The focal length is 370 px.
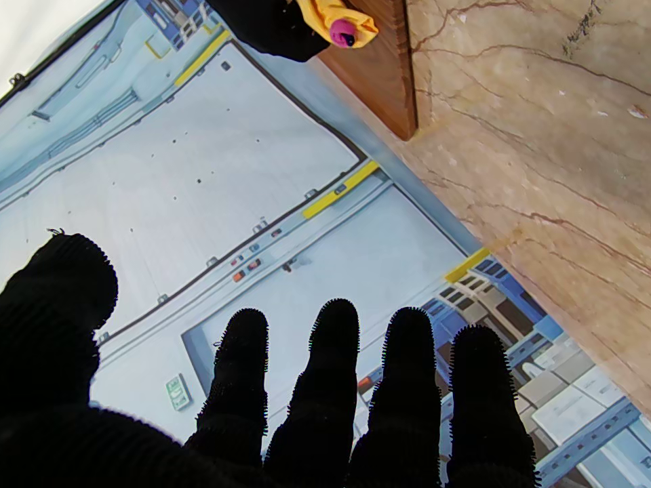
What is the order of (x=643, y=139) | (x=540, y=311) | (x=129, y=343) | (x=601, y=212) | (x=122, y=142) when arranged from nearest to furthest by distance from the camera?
(x=643, y=139) < (x=601, y=212) < (x=540, y=311) < (x=129, y=343) < (x=122, y=142)

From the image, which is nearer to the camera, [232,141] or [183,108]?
[232,141]

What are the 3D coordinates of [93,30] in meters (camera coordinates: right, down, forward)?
(-0.598, -0.551, 0.934)

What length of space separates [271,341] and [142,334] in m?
0.209

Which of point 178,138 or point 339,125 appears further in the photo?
point 178,138

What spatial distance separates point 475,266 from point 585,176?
0.825 ft

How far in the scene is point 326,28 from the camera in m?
0.364

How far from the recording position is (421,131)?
43.6 centimetres

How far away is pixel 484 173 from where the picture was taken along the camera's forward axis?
1.201 ft

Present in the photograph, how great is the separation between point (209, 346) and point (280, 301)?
0.385 feet

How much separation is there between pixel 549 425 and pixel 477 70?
1.174ft

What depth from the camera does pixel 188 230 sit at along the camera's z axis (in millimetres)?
618

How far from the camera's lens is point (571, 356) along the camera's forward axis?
16.47 inches

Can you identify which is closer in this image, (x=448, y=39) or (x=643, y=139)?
(x=643, y=139)

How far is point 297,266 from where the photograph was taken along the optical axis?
54.3 cm

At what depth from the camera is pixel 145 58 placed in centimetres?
89.7

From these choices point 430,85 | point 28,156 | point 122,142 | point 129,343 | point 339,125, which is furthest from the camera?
point 28,156

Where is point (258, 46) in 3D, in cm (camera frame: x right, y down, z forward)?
(-7.4, -21.5, 40.7)

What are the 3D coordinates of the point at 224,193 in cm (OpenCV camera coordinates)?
(-17.6, -8.7, 64.0)

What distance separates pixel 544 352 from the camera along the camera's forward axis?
0.426m

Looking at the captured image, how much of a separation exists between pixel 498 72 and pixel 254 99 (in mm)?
583

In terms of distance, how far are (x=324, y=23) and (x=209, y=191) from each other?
0.372m

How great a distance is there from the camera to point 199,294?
55.4 centimetres
